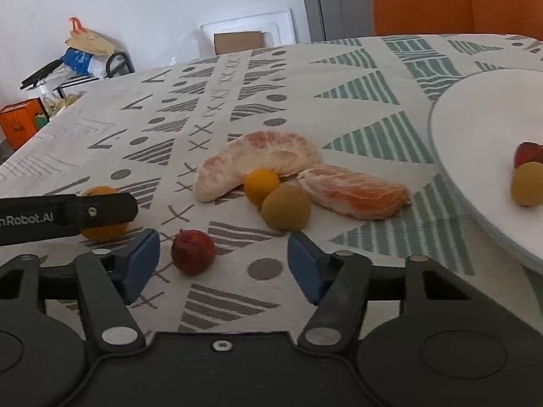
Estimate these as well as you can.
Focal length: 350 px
Q: Which is nearest the camera out of the small orange fruit at 262,181 and the red fruit at 193,250?
A: It's the red fruit.
Q: Judging by the image, how wide do you think the red fruit at 193,250 is, in millimeters?
A: It's about 24 mm across.
Q: How far does the white plate at 479,122 sit from the small orange fruit at 262,181, in millimeters?
A: Close to 156 mm.
